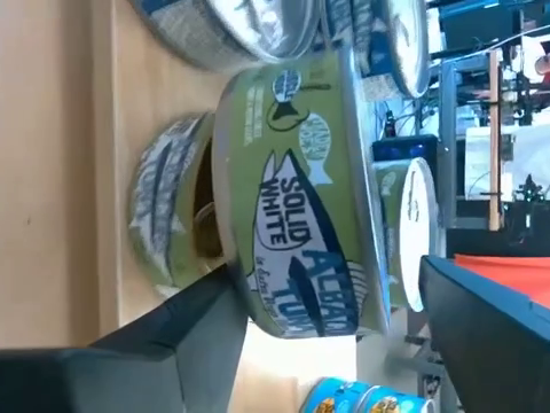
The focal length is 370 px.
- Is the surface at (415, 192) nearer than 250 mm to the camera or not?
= yes
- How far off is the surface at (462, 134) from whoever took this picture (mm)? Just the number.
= 2829
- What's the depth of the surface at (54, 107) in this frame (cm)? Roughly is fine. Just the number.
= 15
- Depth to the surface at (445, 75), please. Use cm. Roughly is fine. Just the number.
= 261
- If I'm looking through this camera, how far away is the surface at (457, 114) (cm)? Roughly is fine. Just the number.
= 278
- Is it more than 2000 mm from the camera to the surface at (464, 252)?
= yes
